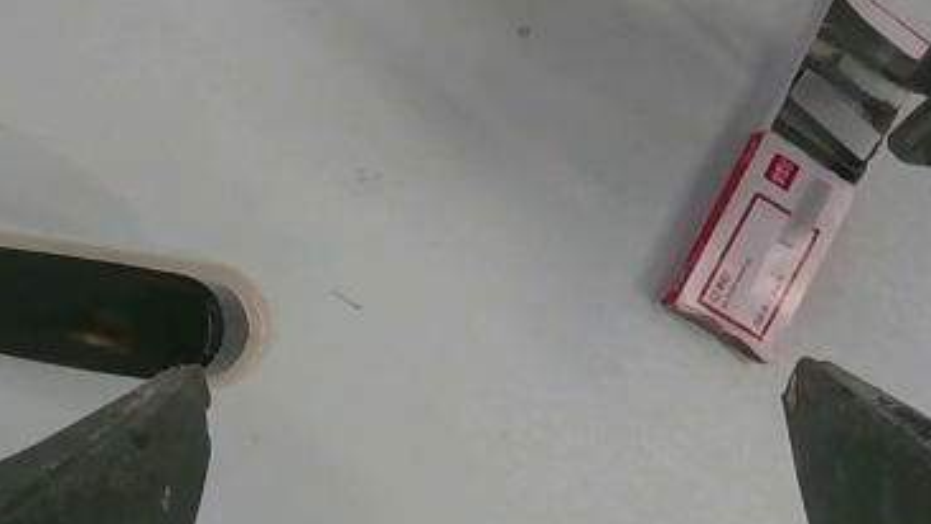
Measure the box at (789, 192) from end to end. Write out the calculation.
Physical size ≈ 12.8 cm
Endpoints: (715, 332), (887, 11)
Apparent size = √((887 - 715)² + (332 - 11)²) = 364 px
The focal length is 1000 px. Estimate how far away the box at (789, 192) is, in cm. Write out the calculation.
Distance = focal length · physical size / apparent size = 1000 · 12.8 / 364 = 35.2 cm
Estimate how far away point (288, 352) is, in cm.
30.4
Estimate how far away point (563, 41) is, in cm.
32.8
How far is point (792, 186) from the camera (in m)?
0.33
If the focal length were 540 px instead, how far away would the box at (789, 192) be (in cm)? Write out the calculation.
Distance = focal length · physical size / apparent size = 540 · 12.8 / 364 = 19.0 cm
